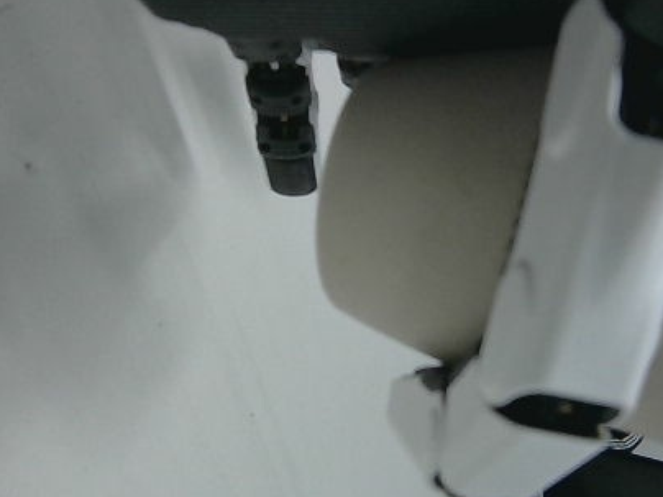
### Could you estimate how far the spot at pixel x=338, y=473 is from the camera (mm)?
The camera is 423mm from the spot at pixel x=338, y=473.

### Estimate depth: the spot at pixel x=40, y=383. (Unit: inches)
About 8.4in.

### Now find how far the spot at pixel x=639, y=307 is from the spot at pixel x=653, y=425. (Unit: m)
approx 0.029m

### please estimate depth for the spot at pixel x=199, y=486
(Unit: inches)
Its depth is about 11.5in.

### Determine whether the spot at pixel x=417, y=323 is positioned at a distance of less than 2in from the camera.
No

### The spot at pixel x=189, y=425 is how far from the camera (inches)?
11.2in or so.

